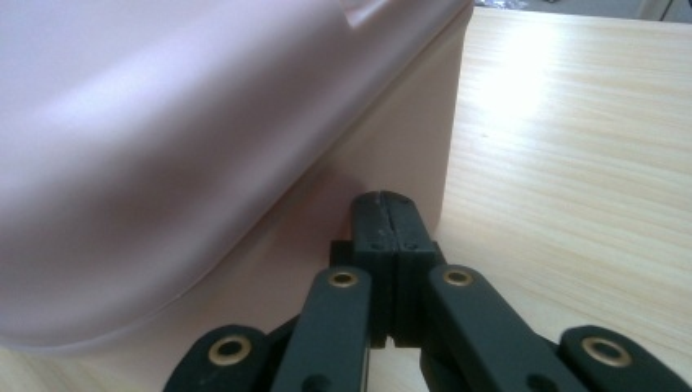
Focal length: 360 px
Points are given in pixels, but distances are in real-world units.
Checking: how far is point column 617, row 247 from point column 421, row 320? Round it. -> approximately 17 cm
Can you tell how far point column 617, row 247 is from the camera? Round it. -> approximately 19 cm
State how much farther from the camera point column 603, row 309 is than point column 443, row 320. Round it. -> approximately 10 cm
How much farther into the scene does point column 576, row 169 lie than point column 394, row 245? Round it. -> approximately 14 cm
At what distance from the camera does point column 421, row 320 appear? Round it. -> approximately 8 cm
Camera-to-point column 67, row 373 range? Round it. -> approximately 19 cm
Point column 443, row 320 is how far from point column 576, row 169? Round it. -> approximately 21 cm
